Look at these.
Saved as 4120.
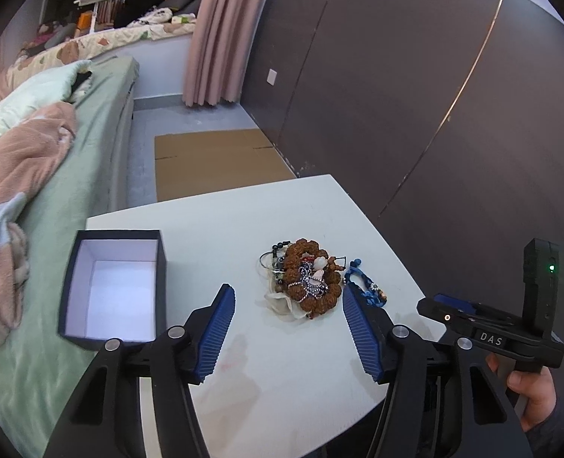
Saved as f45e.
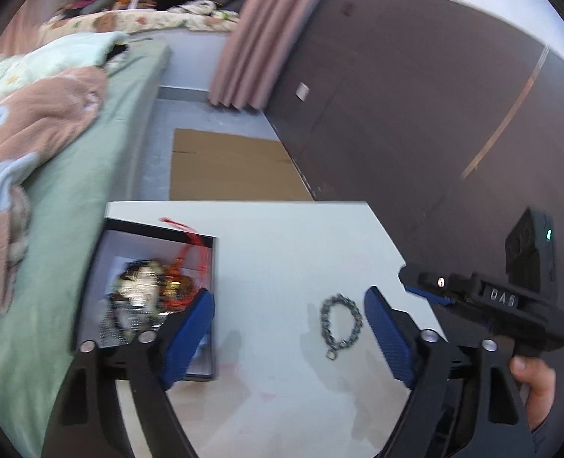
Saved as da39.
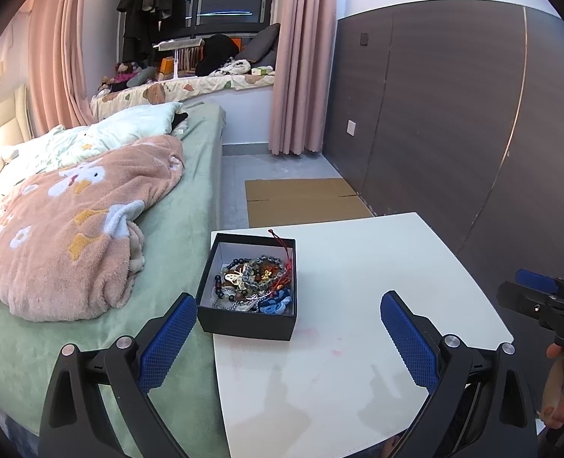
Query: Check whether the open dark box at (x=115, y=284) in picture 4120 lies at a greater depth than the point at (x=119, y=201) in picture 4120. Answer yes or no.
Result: No
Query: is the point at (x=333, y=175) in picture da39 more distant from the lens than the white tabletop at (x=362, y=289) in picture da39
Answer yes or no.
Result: Yes
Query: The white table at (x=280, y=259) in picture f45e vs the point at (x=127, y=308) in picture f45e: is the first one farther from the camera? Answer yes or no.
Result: Yes
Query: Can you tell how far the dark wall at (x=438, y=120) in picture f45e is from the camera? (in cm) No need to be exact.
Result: That's 58 centimeters.
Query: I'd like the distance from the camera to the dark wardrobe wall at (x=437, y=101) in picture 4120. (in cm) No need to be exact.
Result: 49 centimeters from the camera.
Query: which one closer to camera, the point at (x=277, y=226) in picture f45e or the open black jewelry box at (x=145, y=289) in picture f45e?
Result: That would be the open black jewelry box at (x=145, y=289) in picture f45e.
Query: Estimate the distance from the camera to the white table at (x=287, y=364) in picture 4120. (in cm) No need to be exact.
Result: The camera is 22 centimeters from the white table at (x=287, y=364) in picture 4120.
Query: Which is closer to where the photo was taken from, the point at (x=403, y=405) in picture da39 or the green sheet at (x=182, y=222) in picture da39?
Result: The point at (x=403, y=405) in picture da39 is closer to the camera.
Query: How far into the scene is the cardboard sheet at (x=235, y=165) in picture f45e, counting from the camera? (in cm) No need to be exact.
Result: Somewhere near 112 centimeters.
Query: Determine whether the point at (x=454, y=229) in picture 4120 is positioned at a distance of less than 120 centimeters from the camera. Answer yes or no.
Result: Yes
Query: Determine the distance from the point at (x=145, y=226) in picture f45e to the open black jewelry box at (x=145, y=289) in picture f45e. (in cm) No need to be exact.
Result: It comes to 5 centimeters.
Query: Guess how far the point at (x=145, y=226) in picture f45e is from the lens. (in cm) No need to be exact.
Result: Its depth is about 17 centimeters.
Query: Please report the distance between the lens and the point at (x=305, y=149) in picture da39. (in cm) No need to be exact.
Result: It's 189 centimeters away.
